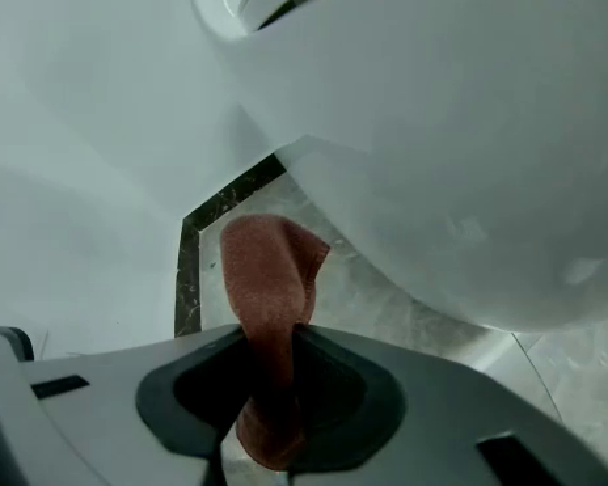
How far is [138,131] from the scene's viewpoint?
437 millimetres

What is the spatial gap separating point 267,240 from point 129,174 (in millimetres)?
746

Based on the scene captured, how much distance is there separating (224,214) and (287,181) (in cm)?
28.8

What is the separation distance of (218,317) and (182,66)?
0.73m

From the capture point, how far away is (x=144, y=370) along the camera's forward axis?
0.04 m

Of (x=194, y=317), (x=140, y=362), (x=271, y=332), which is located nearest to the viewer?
(x=140, y=362)

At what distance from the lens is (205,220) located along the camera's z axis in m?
0.73

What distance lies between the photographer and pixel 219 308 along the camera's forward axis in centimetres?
50.6

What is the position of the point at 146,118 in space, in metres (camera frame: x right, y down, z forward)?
(-0.478, -0.381, 0.424)

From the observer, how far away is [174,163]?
1.812 feet

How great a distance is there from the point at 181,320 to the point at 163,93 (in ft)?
2.14

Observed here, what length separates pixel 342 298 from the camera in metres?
0.40

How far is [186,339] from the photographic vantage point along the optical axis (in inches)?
2.84

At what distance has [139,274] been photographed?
41.3 centimetres

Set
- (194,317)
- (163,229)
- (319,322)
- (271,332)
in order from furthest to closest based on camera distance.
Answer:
(163,229), (194,317), (319,322), (271,332)

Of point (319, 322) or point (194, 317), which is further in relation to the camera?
point (194, 317)

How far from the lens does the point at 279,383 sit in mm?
95

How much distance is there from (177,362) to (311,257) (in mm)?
83

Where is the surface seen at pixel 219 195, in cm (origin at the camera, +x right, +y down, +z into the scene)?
(-31.7, -17.7, 68.6)

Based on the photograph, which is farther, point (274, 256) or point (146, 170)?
point (146, 170)

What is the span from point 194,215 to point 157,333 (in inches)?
18.69

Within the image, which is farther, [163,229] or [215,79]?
[163,229]

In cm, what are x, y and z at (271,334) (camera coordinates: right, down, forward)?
(-1.5, 4.6, 9.3)
